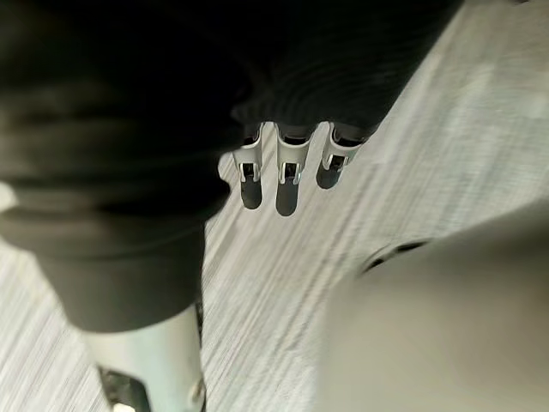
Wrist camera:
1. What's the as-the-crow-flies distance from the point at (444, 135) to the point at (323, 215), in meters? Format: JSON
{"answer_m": 0.274}
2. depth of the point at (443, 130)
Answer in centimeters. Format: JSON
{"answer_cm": 49.5}
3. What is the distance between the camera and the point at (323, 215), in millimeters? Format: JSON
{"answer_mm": 561}
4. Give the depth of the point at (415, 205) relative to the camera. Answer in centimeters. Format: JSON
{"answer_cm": 48.7}
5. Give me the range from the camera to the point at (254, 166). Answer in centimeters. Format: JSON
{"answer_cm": 12.2}
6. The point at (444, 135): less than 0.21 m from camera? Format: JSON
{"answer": false}
